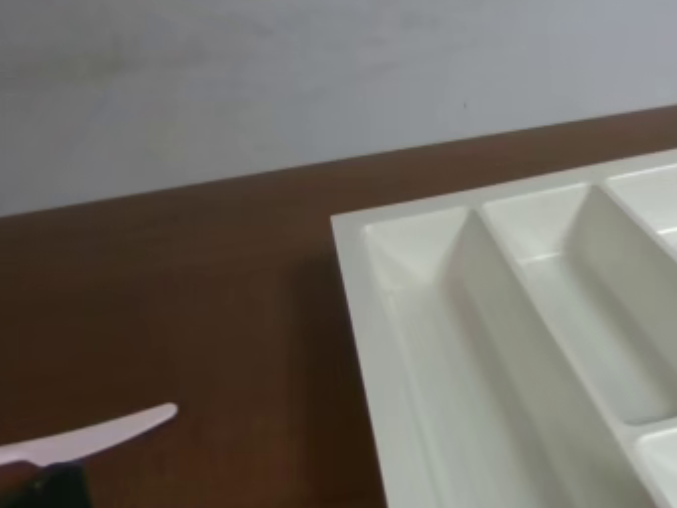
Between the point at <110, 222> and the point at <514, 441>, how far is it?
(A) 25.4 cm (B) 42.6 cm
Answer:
(B)
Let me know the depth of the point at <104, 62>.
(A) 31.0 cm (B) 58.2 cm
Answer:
(B)
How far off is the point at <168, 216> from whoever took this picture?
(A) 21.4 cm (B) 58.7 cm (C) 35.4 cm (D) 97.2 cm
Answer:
(B)
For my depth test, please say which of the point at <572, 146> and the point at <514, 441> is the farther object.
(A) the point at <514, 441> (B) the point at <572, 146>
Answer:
(B)
